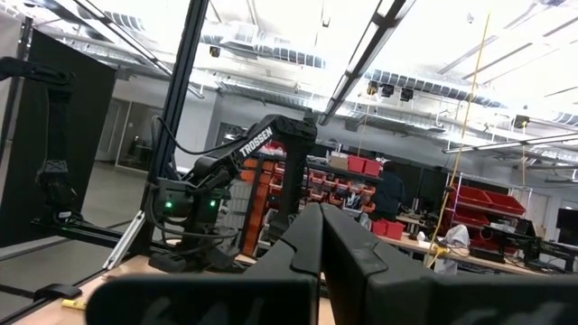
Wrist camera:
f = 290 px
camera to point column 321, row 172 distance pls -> 238.8 centimeters
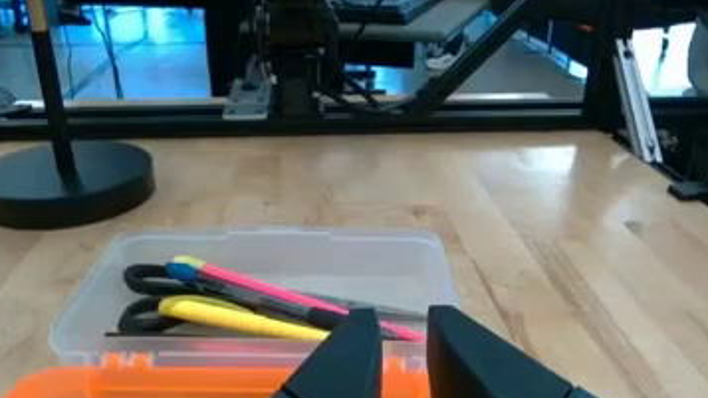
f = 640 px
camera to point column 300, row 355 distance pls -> 32.6 centimeters
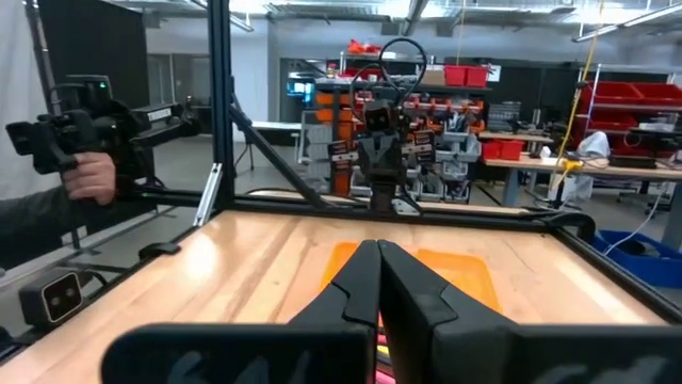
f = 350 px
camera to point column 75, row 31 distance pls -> 216.2 centimeters
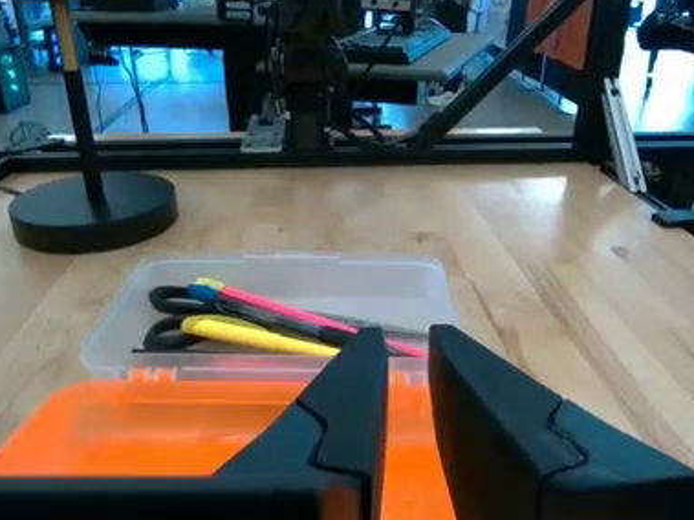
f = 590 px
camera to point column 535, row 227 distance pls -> 57.9 centimeters
